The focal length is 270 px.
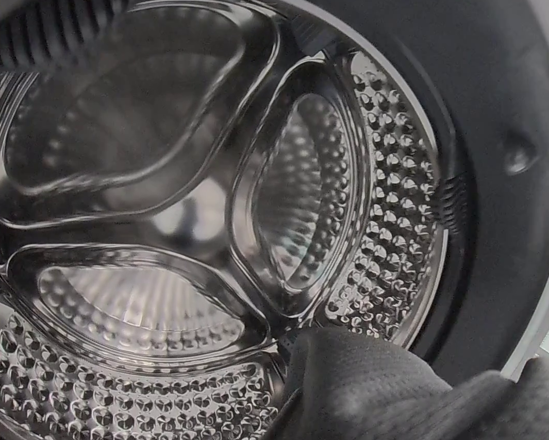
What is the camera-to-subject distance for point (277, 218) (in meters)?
0.37

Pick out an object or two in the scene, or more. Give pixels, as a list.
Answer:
- drum [144,246]

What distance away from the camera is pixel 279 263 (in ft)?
1.26

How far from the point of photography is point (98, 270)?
0.998 feet

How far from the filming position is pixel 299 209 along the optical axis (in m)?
0.38

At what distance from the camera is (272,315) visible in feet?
1.27

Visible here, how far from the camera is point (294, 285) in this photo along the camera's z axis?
15.67 inches
